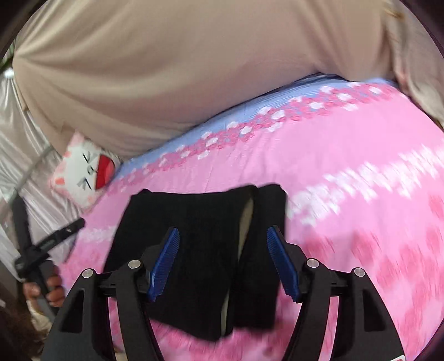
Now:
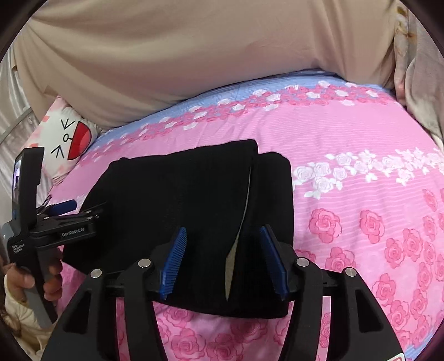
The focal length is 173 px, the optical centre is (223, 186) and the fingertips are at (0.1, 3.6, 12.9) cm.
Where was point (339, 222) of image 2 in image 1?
[333, 248]
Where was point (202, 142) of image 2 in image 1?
[214, 172]
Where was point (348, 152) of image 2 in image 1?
[347, 168]
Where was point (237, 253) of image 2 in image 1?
[233, 285]
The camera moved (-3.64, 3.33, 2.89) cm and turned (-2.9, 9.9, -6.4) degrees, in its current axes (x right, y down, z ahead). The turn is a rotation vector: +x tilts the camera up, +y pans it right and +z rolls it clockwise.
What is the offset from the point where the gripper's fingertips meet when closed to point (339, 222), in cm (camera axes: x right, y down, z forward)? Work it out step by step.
Same point in image 1: (333, 248)
Lens distortion: large, but it mostly cancels out here
Corrected for the turn = (333, 248) rotated by (2.9, -9.9, 6.4) degrees = (287, 243)
Shift in x = 287 − 339 = -52 px
Pixels from centre = 287 − 223 = 64 px
Depth = (focal length × move right − pixels from centre × move ahead) / shift = (173 × (-3.64) − 64 × 2.89) / (-52) = (-629.72 − 184.96) / (-52) = -814.68 / (-52) = 15.7 cm
Right of the camera ≈ 13.0 cm
Down from the camera ≈ 4.0 cm
Offset = (right, down, depth) − fingertips = (13.0, 4.0, 15.7) − (0.1, 3.6, 12.9) = (12.9, 0.4, 2.8) cm
Between the fingers? no
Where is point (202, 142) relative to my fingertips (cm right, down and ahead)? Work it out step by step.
Same point in image 1: (214, 172)
Lens distortion: too large to triangulate
Depth by eye ≈ 32.8 cm
Right of the camera ≈ -3.9 cm
Down from the camera ≈ -8.7 cm
Offset = (right, down, depth) − fingertips = (-3.9, -8.7, 32.8) − (0.1, 3.6, 12.9) = (-4.0, -12.3, 19.9) cm
Between the fingers? no
